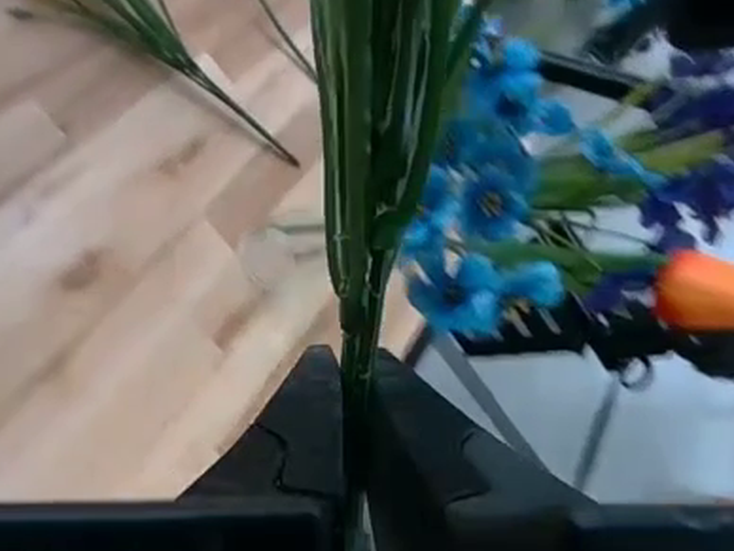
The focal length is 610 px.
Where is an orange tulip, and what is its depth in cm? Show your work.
Location: (708, 290)
Edge pixels: (698, 330), (721, 260)
Apparent size = √((721 - 698)² + (330 - 260)²) = 74 px
Physical size ≈ 3.4 cm
Depth = focal length × physical size / apparent size = 610 × 3.4 / 74 = 28.0 cm
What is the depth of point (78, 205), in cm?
41.0
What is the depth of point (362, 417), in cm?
9.1
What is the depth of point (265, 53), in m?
0.53
